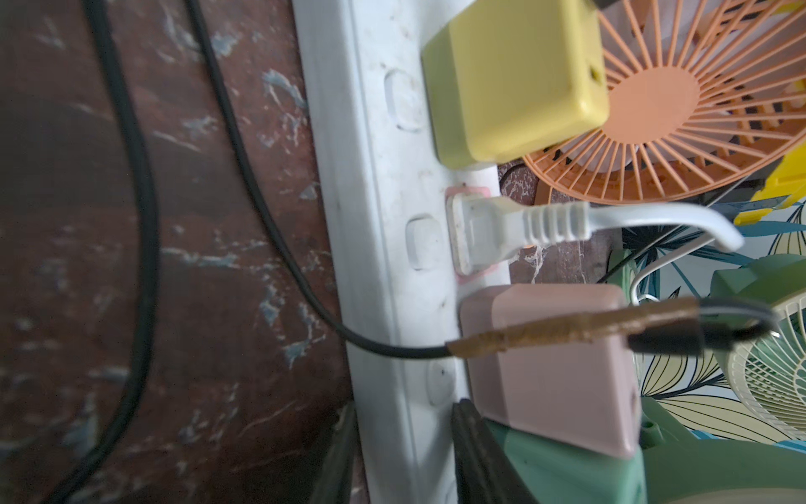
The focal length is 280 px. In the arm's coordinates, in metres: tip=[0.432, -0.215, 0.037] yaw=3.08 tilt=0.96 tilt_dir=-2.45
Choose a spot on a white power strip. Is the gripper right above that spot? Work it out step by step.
White power strip: at (384, 177)
Where the gripper would land: (402, 410)
Offset right in the picture ≈ -0.018 m
Offset up in the picture ≈ 0.068 m
Picture right, in the arm's axes = (cos(yaw), sin(yaw)) = (cos(3.08), sin(3.08)) = (-0.998, 0.062)
Picture up, in the arm's axes = (-sin(yaw), cos(yaw)) = (-0.062, -0.998)
Move = offset right × picture right + offset up × picture up = -0.018 × (-0.998, 0.062) + 0.068 × (-0.062, -0.998) = (0.014, -0.069) m
New position = tip + move = (0.432, -0.215) + (0.014, -0.069) = (0.446, -0.284) m
Distance to move = √(0.014² + (-0.069)²) = 0.070 m
Lined up (within 0.02 m)? 0.070 ≥ 0.02, so no
